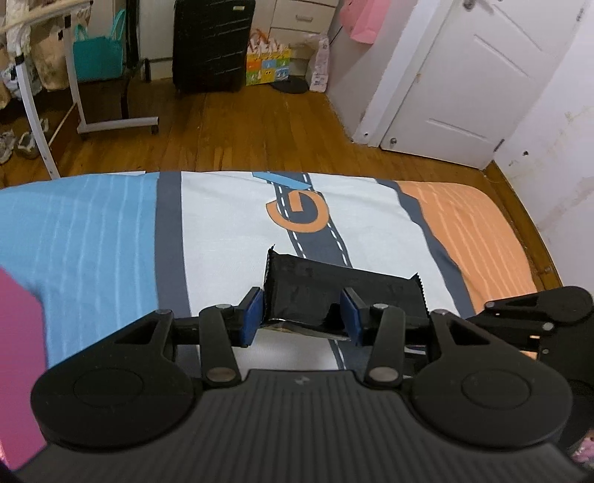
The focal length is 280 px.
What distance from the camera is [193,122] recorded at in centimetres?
108.6

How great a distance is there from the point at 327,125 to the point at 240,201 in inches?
43.02

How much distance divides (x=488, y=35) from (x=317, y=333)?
4.383 feet

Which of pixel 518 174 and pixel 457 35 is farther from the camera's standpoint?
pixel 518 174

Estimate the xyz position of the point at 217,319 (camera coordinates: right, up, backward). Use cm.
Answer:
(-3.0, -3.2, -9.2)

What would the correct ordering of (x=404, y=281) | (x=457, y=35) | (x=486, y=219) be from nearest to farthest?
(x=404, y=281)
(x=486, y=219)
(x=457, y=35)

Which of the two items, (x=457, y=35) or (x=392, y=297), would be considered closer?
(x=392, y=297)

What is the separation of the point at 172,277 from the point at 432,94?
1.25 metres

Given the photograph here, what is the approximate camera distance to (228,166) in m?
0.98

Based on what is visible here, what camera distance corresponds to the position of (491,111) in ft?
3.71

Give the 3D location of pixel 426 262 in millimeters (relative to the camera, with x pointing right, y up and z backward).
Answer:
(167, -44, -341)

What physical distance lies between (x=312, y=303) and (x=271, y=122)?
46.51 inches

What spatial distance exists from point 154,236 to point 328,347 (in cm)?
22.4

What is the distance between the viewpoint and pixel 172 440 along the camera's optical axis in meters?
0.04

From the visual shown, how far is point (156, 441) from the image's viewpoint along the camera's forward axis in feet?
0.12

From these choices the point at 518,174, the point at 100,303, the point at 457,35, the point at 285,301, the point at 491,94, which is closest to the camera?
the point at 285,301

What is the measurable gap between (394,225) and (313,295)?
243 mm

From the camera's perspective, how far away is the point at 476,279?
13.39 inches

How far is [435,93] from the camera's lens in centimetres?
103.5

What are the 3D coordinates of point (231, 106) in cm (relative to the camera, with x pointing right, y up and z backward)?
(-33.0, 59.3, -121.6)

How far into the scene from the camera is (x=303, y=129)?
4.021 ft

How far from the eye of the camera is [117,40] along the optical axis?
82.6 cm

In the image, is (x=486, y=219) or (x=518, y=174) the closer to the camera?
(x=486, y=219)
